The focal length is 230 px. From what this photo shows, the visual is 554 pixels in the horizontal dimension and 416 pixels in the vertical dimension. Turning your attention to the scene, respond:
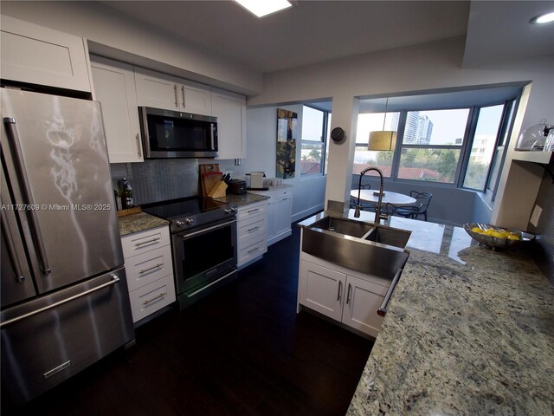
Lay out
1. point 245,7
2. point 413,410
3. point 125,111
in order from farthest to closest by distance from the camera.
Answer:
1. point 125,111
2. point 245,7
3. point 413,410

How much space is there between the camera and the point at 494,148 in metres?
3.92

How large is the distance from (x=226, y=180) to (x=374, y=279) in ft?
7.31

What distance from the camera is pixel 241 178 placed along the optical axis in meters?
3.61

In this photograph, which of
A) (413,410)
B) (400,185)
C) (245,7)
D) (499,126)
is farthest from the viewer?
(400,185)

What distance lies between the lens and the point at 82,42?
61.5 inches

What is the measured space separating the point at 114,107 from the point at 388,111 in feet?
17.5

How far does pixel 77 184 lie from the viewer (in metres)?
1.37

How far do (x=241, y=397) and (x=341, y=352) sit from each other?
0.81m

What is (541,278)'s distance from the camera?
1251 mm

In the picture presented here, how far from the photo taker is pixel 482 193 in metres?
4.18

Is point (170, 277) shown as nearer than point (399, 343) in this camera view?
No

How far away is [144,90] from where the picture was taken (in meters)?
2.12

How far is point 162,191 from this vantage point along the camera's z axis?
2646mm

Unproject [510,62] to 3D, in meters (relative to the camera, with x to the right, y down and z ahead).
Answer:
(1.70, -1.06, 1.71)

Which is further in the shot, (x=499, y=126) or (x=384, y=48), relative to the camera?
(x=499, y=126)

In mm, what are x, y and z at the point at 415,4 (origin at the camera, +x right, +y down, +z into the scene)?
(881, -1295, 1497)

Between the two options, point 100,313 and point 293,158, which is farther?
point 293,158

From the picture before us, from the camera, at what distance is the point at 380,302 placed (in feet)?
5.67

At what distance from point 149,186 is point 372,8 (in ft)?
8.17

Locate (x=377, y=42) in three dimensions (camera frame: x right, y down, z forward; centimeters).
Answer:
(87, -142, 202)

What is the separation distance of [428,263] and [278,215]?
2475mm

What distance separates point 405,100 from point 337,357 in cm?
445
